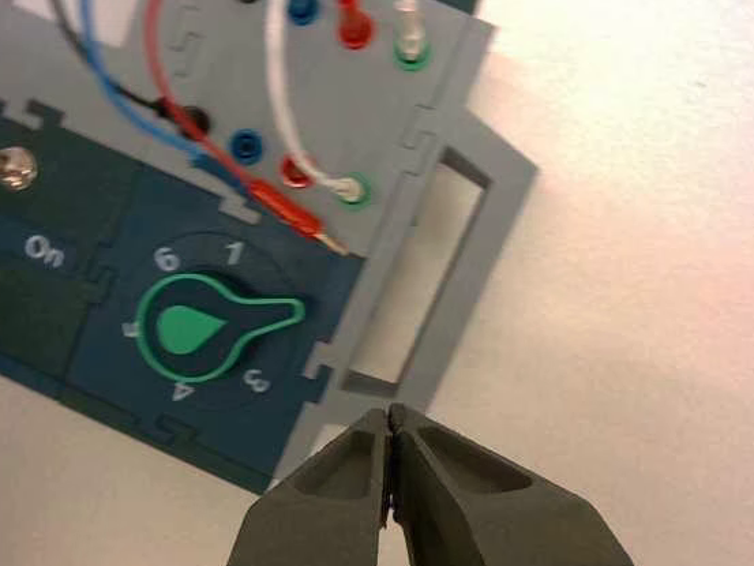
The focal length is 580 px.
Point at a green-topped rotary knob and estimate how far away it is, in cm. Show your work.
Pixel: (191, 330)
Opposite edges: (202, 381), (227, 287)
Span in pixels = √((227 - 202)² + (381 - 287)²) = 97 px
Physical span ≈ 3.6 cm
Depth = focal length · physical span / span in pixels = 580 · 3.6 / 97 = 21.5 cm
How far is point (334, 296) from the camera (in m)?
0.227
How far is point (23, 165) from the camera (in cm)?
23.2
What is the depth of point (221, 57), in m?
0.220
